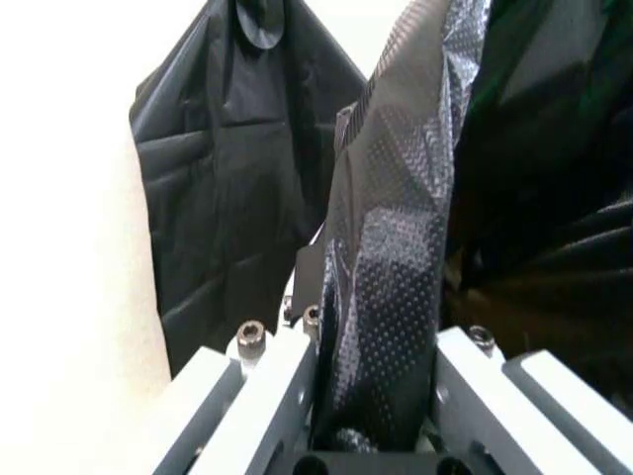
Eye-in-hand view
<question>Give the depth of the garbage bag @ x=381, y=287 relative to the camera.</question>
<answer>77 millimeters</answer>
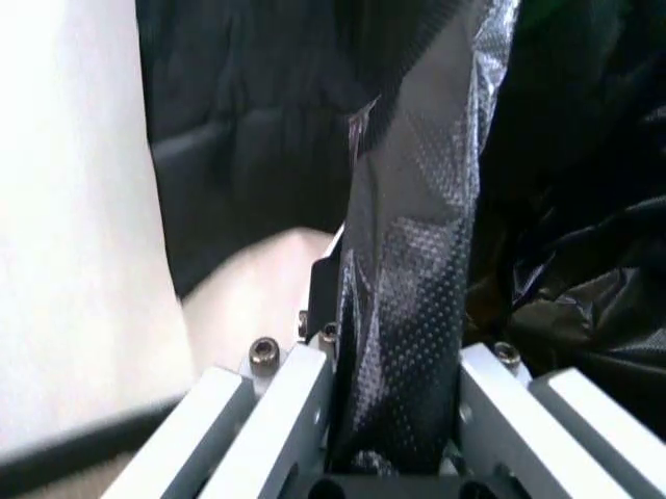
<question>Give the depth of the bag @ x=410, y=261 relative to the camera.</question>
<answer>79 millimeters</answer>
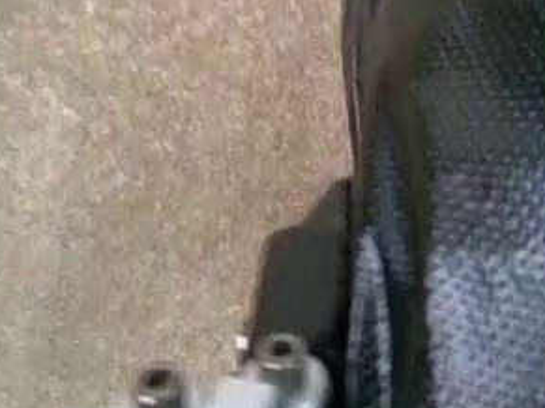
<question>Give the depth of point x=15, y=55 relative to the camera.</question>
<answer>315 millimeters</answer>
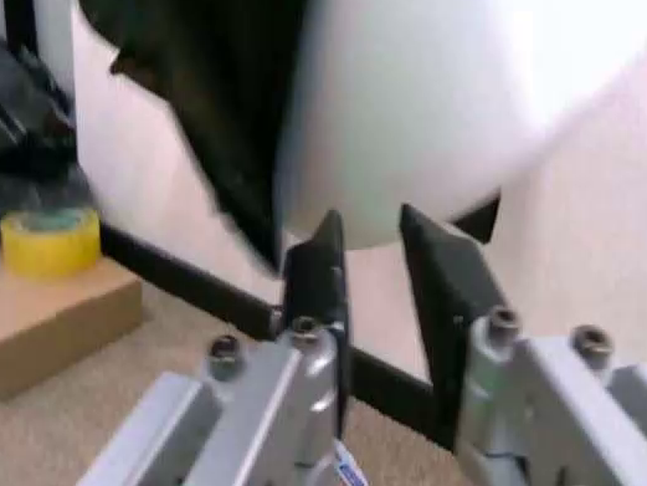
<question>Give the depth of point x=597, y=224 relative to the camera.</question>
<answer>367 millimeters</answer>
